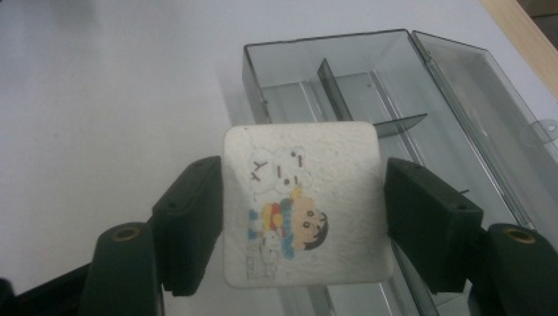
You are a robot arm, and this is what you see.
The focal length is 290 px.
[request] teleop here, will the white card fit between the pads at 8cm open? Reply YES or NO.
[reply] YES
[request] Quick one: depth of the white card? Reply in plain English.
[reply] 8.8cm.
